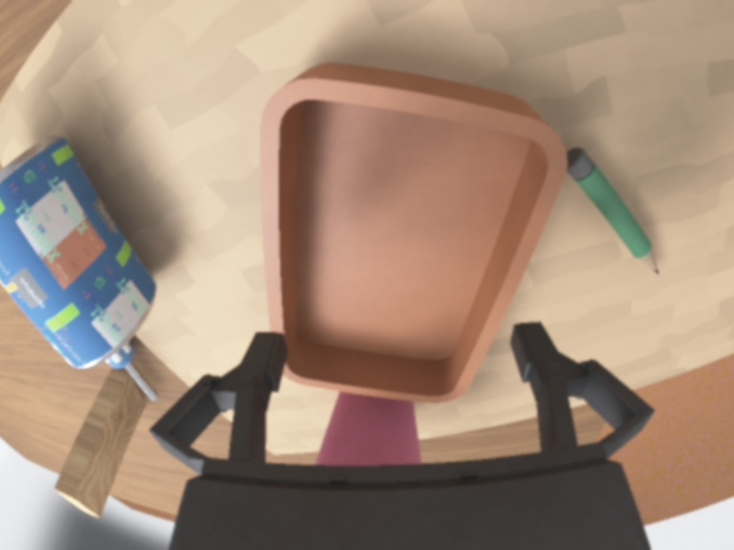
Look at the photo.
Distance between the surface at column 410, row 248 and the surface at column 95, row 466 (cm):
31.2
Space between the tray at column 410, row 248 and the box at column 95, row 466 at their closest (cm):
19.5
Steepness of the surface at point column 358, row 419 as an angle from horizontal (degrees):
82
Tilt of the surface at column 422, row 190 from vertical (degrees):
90
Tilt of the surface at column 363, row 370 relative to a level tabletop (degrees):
90
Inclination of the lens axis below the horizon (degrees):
50
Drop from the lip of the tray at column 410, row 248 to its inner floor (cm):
2.7
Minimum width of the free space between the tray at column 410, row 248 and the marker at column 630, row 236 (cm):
1.0
